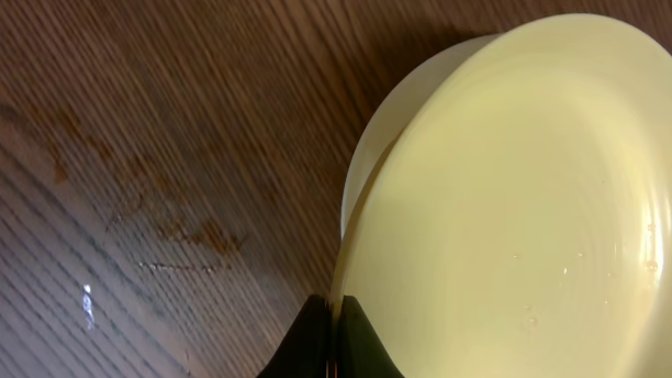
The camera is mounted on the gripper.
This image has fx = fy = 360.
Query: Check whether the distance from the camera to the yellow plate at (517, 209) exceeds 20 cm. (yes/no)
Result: no
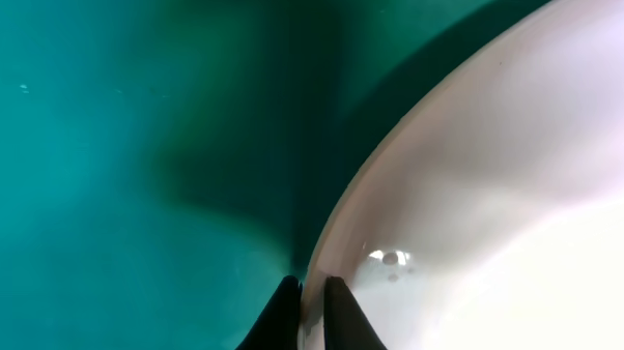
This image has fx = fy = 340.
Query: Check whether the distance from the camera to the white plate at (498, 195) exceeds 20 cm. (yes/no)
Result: no
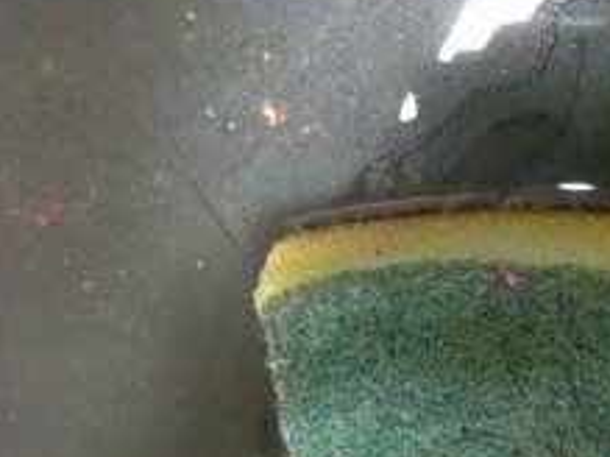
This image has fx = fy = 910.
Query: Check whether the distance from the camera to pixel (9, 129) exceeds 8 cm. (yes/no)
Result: yes
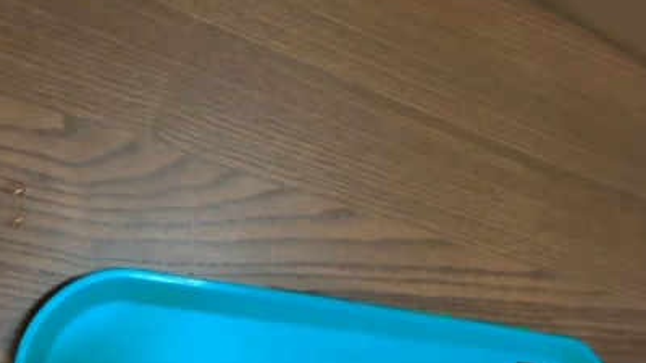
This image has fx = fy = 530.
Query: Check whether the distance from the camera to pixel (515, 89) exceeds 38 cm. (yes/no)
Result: yes
